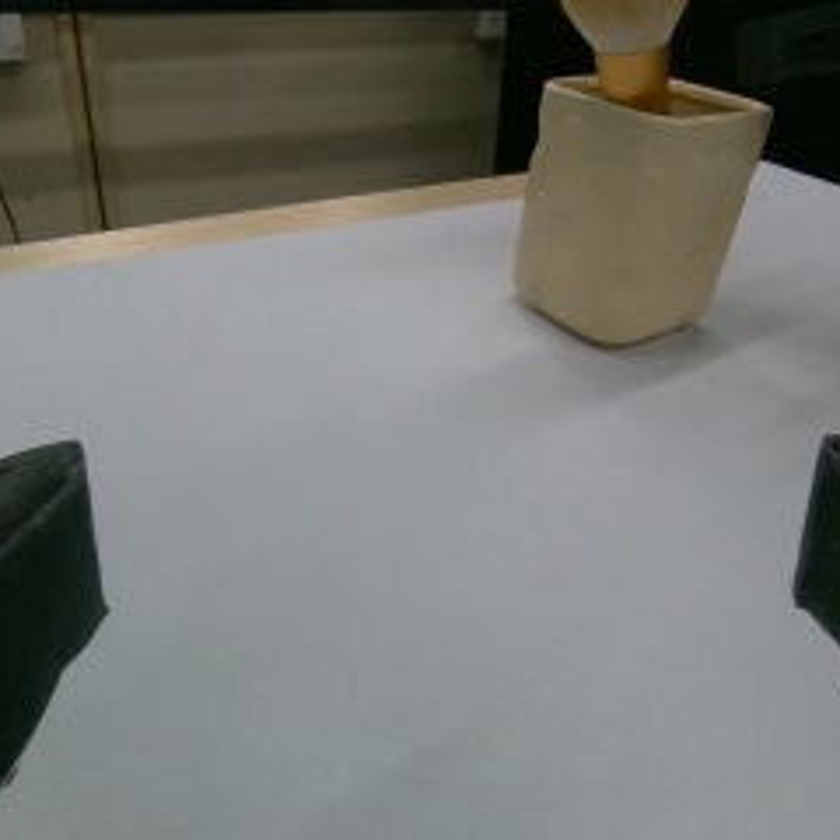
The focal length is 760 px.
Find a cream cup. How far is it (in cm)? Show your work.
Location: (638, 211)
Opposite edges: (609, 343), (655, 113)
Apparent size = √((655 - 609)² + (343 - 113)²) = 235 px
Actual size ≈ 10.3 cm
Depth = focal length · actual size / apparent size = 760 · 10.3 / 235 = 33.3 cm
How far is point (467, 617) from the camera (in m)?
0.226
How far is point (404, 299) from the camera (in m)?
0.400
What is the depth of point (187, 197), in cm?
157.6
